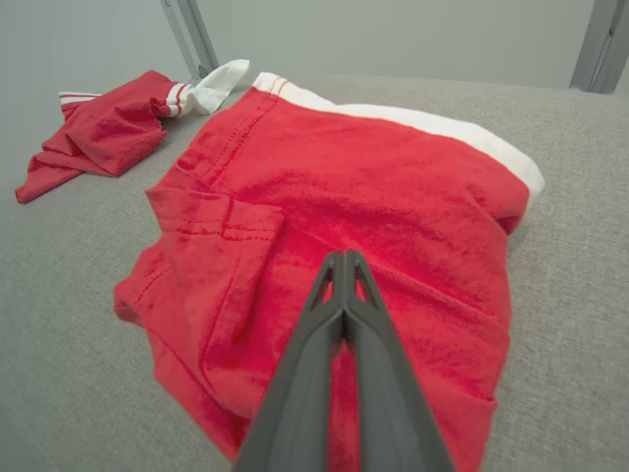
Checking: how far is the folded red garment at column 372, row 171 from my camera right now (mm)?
Close to 138mm.
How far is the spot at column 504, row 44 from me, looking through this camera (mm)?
Somewhere near 579mm.
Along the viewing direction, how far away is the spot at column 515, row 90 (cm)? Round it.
Estimated at 31cm.
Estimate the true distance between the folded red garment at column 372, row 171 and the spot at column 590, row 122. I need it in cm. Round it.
It's about 23cm.
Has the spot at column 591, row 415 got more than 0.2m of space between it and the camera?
No.
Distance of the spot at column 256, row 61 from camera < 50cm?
No.
